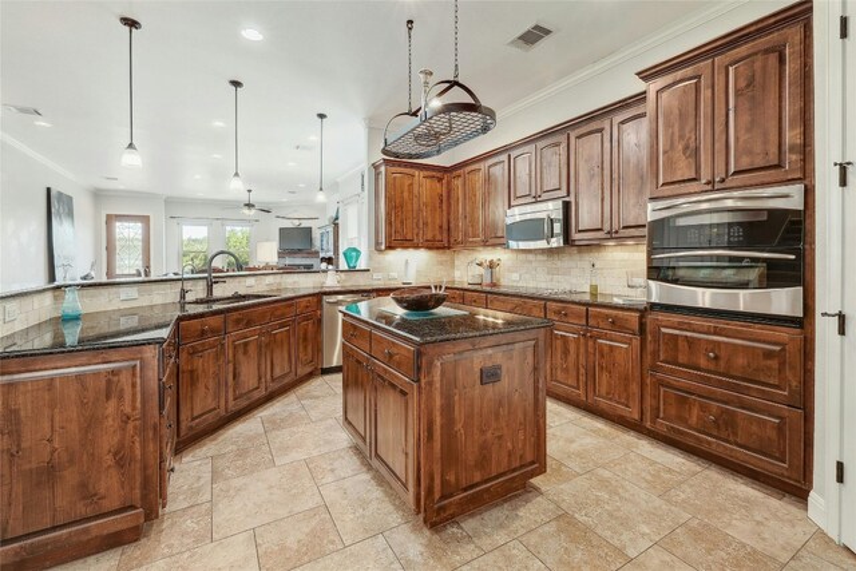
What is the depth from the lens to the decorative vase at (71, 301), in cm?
233.0
